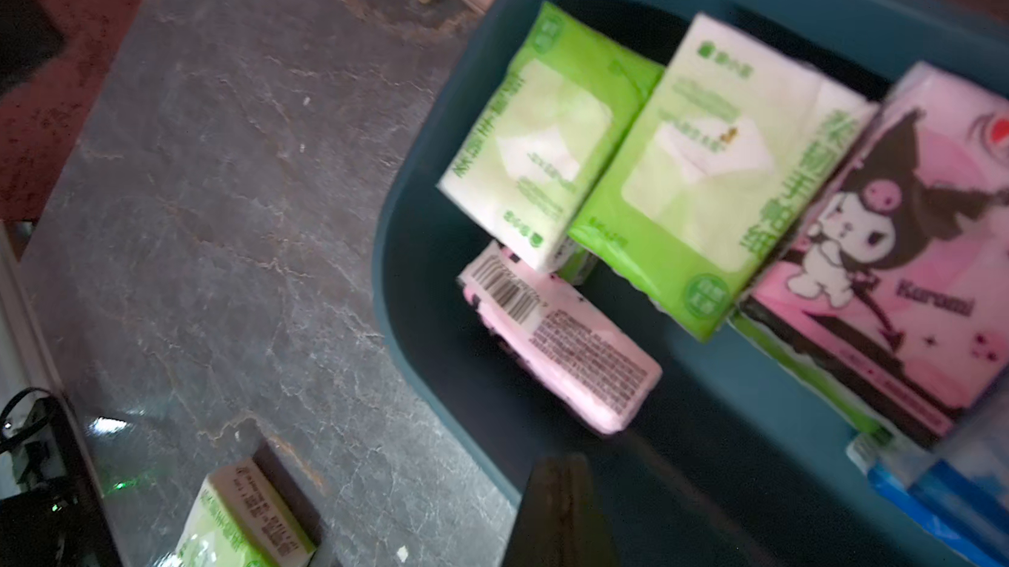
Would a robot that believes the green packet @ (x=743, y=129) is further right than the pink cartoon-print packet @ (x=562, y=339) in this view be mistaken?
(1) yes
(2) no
2

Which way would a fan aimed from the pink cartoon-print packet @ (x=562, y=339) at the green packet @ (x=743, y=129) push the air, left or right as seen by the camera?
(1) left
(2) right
2

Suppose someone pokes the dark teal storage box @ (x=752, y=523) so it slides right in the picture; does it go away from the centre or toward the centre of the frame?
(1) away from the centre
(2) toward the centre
1

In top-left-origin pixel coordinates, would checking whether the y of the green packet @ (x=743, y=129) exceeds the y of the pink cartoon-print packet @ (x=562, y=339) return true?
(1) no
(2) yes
1

